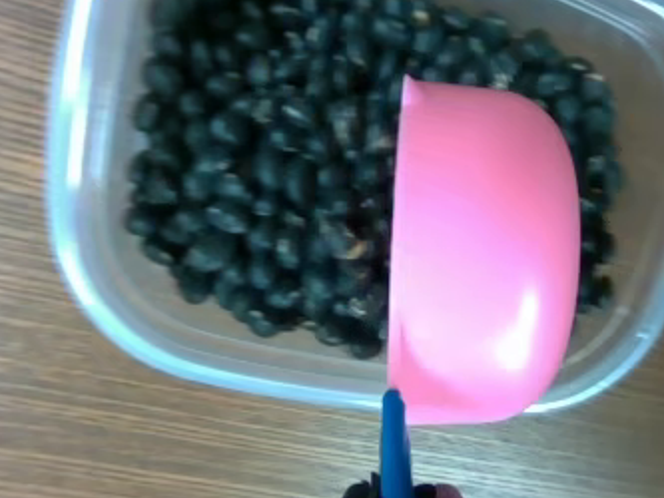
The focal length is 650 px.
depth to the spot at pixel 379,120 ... 7 in
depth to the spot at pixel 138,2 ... 6 in
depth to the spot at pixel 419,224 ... 4 in
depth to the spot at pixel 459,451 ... 10 in
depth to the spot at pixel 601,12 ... 6 in
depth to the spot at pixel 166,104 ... 6 in
